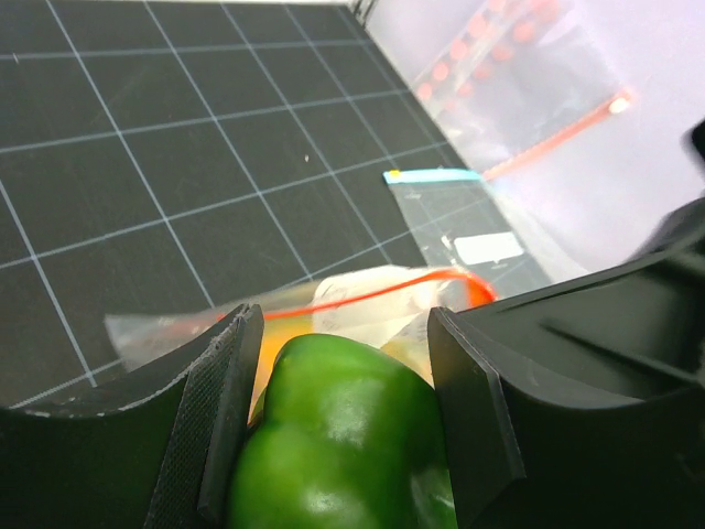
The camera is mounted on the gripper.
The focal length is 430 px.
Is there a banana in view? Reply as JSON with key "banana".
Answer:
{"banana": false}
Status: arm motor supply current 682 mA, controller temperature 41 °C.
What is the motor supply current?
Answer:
The motor supply current is 682 mA.
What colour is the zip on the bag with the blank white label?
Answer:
It is light blue.
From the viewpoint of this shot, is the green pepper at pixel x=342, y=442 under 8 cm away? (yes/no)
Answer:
no
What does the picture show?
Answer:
A black gripper is around a shiny green pepper above a dark mat with a grid of light lines, with clear zip bags nearby.
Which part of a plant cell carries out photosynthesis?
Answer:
Photosynthesis takes place in the chloroplasts.
